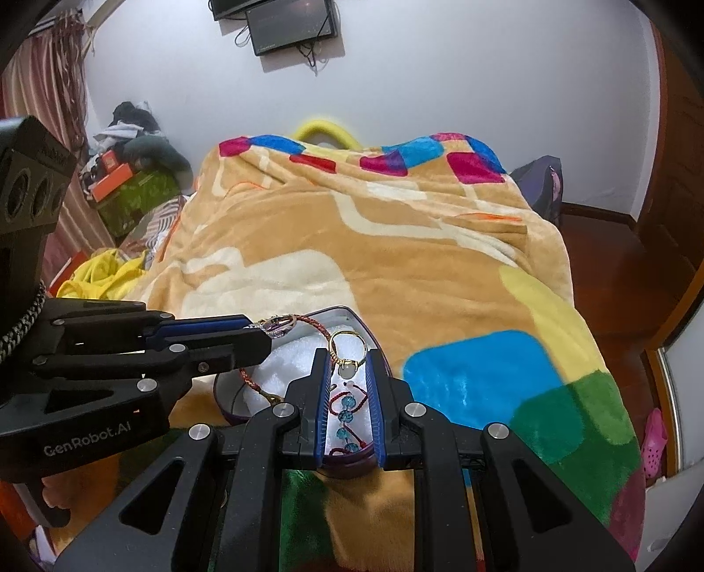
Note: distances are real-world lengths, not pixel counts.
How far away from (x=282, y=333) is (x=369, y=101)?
128.9 centimetres

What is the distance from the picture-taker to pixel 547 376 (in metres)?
0.136

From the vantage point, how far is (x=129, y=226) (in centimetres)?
125.6

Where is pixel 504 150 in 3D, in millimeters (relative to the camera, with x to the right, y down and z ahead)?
(818, -715, 1065)

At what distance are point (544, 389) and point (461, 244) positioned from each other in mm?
172

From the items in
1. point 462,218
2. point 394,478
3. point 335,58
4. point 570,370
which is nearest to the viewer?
point 394,478

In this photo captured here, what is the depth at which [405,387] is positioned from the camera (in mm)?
94

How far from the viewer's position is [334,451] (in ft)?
0.354

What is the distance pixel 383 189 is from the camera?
50.6cm

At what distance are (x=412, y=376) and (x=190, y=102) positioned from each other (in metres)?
1.756

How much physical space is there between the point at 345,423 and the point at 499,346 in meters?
0.115

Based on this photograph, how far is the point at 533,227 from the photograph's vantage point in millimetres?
336

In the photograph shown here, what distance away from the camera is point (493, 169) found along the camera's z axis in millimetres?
476

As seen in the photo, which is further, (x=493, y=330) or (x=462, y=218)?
(x=462, y=218)

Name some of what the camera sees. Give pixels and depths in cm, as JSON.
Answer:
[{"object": "pale stone", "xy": [347, 370], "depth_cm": 14.6}]

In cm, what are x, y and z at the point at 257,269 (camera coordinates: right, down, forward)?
(-8.5, -2.2, 26.2)

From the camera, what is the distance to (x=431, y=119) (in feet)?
3.464

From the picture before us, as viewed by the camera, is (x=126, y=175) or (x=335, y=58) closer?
(x=335, y=58)
